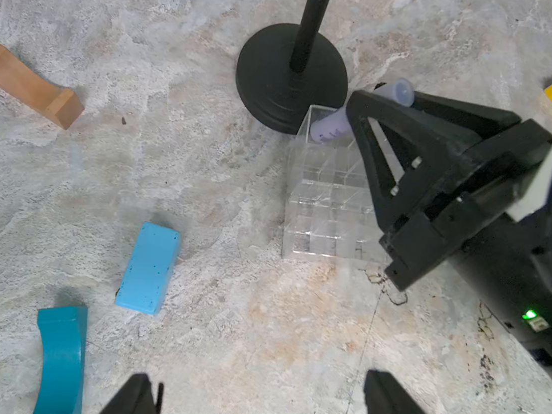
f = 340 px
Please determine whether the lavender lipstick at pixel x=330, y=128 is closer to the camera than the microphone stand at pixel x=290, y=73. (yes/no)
yes

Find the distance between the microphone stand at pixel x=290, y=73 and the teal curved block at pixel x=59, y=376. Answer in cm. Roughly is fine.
I get 29 cm.

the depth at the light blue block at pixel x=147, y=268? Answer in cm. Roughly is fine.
24 cm.

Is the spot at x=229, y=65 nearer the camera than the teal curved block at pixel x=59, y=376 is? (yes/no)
no

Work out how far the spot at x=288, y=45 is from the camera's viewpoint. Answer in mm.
Maybe 325 mm.

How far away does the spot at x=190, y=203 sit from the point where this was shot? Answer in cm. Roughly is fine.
About 29 cm.

